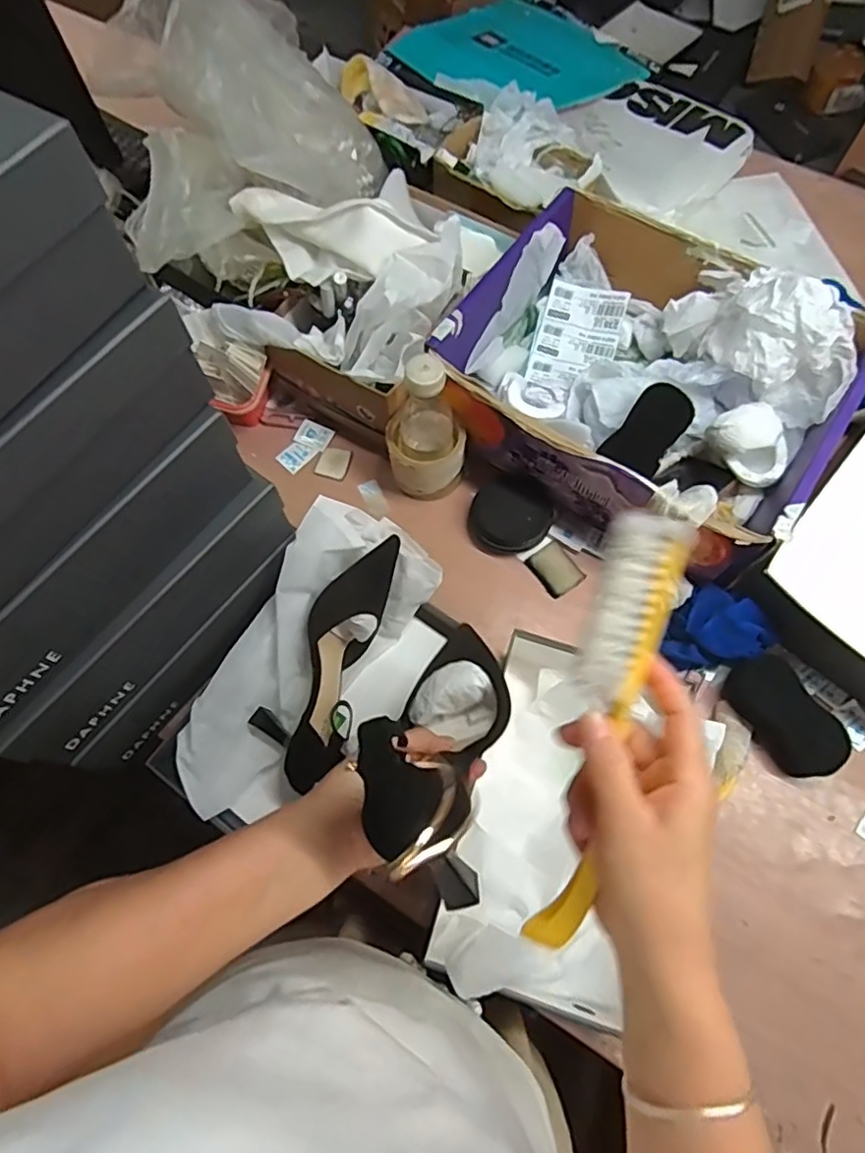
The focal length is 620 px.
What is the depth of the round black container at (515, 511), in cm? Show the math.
Edges: (467, 515), (554, 515)
True size across the view ≈ 10.2 cm
Apparent size = 554 - 467 = 87 px
Distance = focal length × true size / apparent size = 620 × 10.2 / 87 = 72.7 cm
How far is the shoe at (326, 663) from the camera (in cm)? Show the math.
Edges: (399, 543), (284, 757)
True size across the view ≈ 25.3 cm
Apparent size = √((399 - 284)² + (757 - 543)²) = 243 px
Distance = focal length × true size / apparent size = 620 × 25.3 / 243 = 64.6 cm
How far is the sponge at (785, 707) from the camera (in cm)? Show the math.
Edges: (735, 663), (834, 774)
True size across the view ≈ 15.3 cm
Apparent size = √((834 - 735)² + (774 - 663)²) = 149 px
Distance = focal length × true size / apparent size = 620 × 15.3 / 149 = 63.7 cm
